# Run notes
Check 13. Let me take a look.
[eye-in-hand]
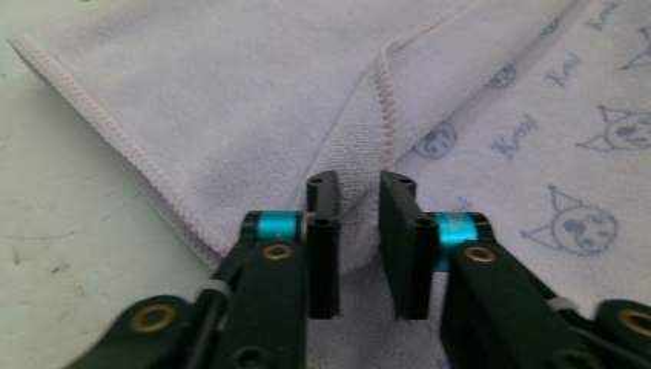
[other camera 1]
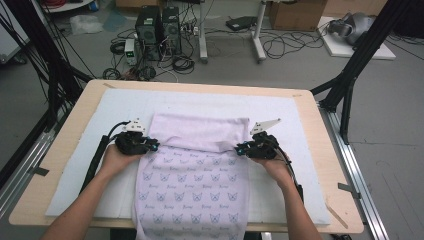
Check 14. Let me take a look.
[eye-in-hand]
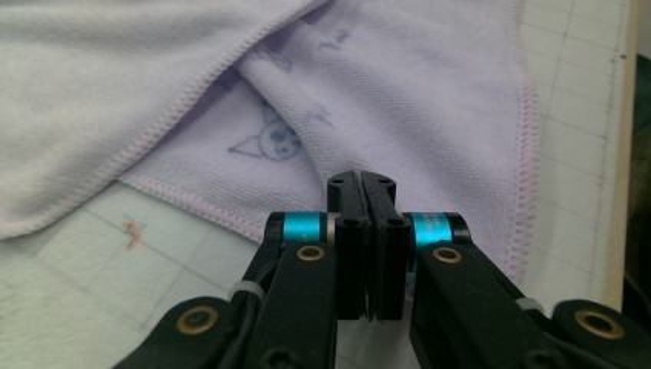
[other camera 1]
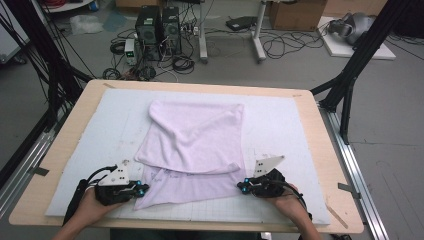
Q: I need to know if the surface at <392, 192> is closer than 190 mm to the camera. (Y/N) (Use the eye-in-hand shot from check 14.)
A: Y
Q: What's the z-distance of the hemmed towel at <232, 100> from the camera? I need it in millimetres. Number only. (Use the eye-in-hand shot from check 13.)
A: 121
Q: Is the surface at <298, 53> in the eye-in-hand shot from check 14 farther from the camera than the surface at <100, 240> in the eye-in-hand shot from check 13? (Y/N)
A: Y
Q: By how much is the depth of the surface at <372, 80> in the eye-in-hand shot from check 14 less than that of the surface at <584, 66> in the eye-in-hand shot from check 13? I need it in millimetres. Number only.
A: 35
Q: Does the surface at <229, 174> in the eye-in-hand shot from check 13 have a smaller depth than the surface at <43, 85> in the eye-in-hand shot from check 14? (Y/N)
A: Y
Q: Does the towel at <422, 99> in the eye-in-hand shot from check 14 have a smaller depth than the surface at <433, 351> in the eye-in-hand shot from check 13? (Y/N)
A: N
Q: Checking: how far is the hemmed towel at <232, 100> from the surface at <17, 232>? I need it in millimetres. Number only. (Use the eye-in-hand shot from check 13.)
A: 82
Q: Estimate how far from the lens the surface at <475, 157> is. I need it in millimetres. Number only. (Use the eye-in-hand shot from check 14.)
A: 104
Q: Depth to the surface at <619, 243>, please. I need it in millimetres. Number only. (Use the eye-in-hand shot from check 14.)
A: 111
